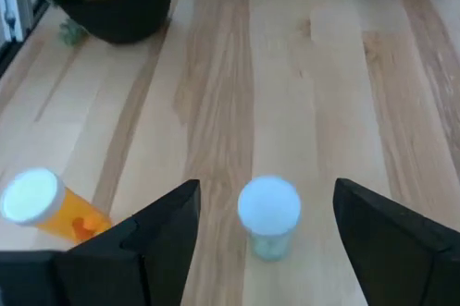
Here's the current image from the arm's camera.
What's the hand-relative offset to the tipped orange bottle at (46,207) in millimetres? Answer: It needs 97 mm to the left, 19 mm down and 17 mm forward.
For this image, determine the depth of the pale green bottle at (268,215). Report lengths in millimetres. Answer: Somewhere near 122 mm.
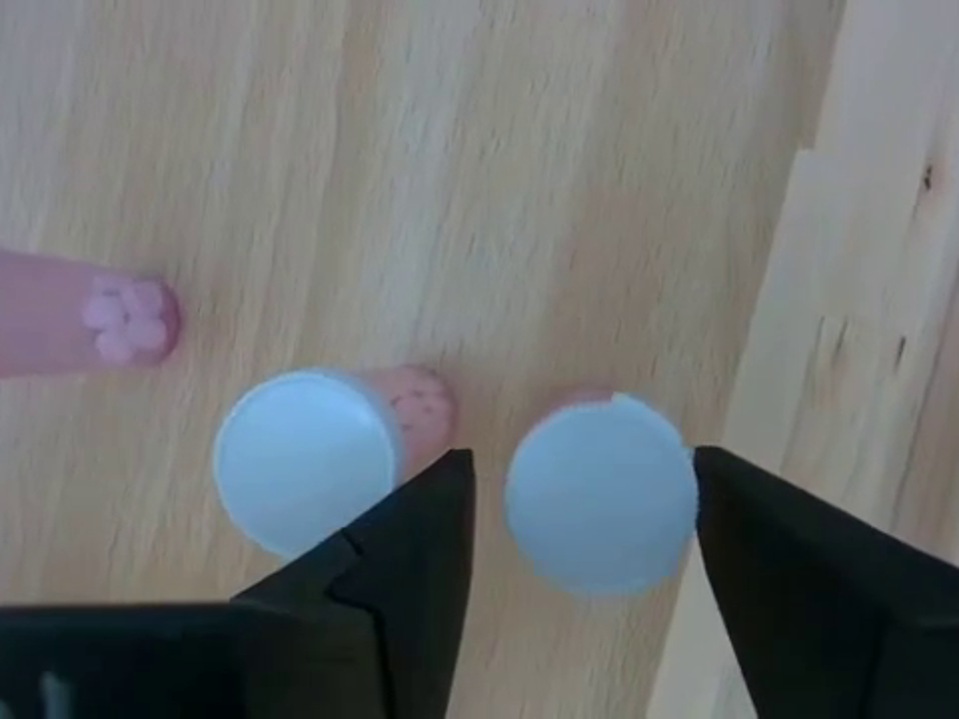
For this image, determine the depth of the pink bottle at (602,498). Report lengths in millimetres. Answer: Somewhere near 86 mm.
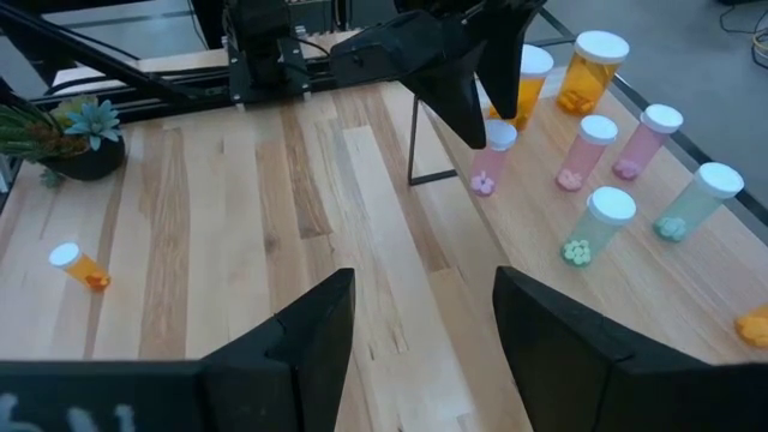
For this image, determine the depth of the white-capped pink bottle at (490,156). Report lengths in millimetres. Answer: Somewhere near 291 mm.
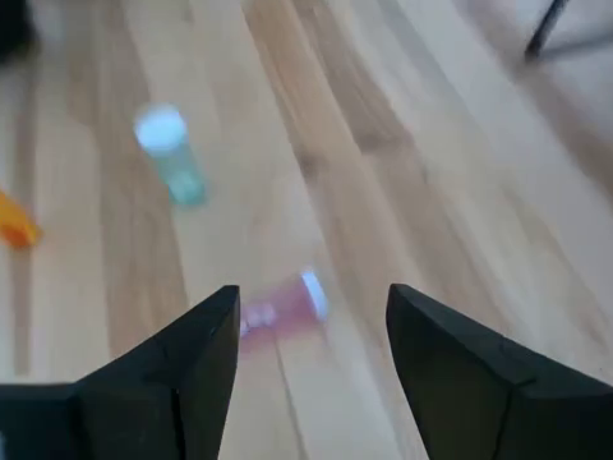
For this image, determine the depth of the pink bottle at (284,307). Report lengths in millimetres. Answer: Somewhere near 233 mm.
